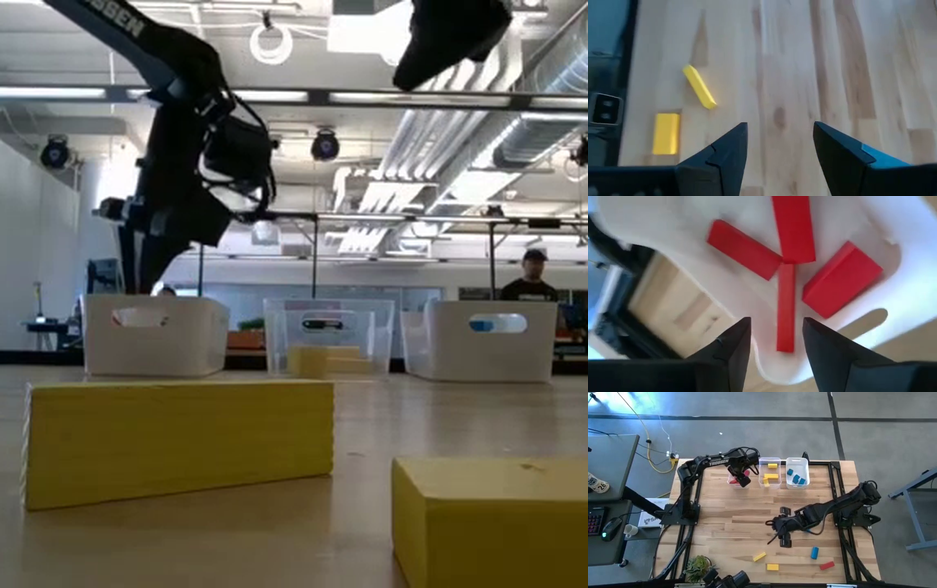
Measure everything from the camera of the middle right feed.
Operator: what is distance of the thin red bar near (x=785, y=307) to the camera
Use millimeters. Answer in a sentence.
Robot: Looking through the camera, the thin red bar near (x=785, y=307) is about 150 millimeters away.
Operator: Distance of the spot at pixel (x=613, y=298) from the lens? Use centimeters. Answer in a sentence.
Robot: The spot at pixel (x=613, y=298) has a depth from the camera of 25.7 centimeters.
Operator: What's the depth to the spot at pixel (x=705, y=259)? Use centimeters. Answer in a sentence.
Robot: The z-distance from the camera to the spot at pixel (x=705, y=259) is 18.1 centimeters.
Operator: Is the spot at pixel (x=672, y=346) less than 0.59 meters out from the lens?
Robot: yes
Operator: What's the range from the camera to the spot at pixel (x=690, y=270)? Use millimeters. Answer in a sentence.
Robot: In camera coordinates, the spot at pixel (x=690, y=270) has a depth of 154 millimeters.
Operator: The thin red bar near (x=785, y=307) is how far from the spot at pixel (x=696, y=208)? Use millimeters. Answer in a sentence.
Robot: A straight line from the spot at pixel (x=696, y=208) to the thin red bar near (x=785, y=307) would be 135 millimeters long.
